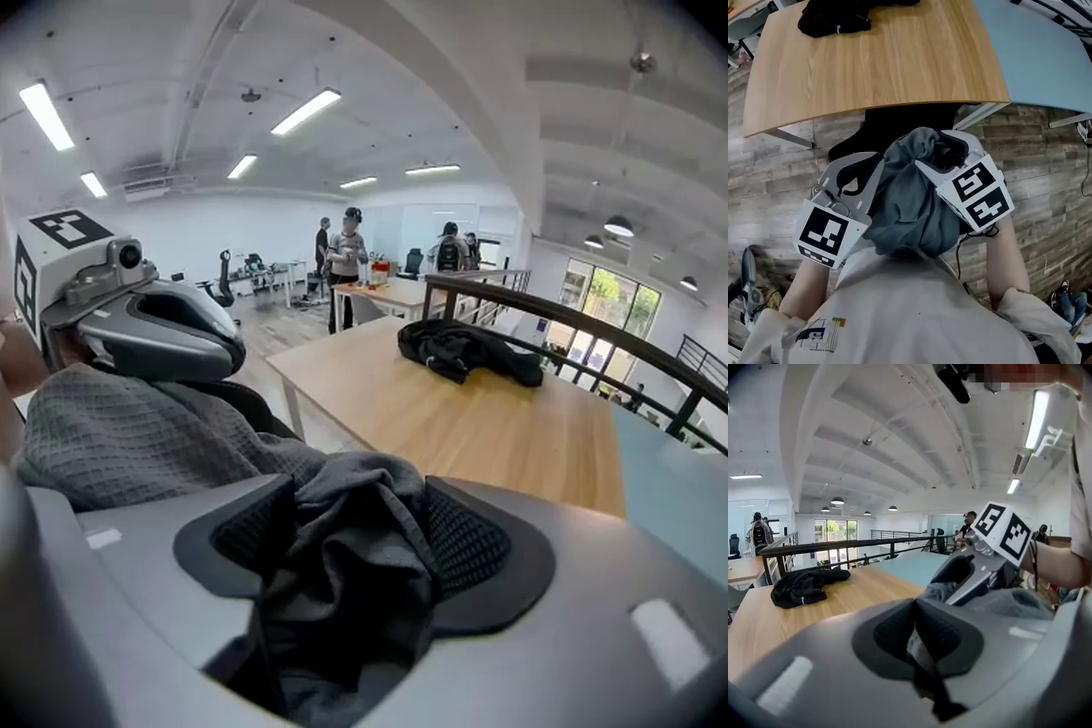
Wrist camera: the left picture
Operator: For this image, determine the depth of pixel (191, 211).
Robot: 3.50 meters.
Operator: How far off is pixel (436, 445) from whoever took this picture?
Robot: 0.49 meters.
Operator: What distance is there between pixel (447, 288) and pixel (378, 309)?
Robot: 0.63 meters.
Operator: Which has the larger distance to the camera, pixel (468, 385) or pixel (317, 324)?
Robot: Pixel (317, 324).
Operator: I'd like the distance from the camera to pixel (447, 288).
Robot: 1.16 meters.
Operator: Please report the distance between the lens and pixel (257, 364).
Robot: 2.47 meters.
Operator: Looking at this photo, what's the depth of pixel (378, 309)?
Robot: 1.68 meters.
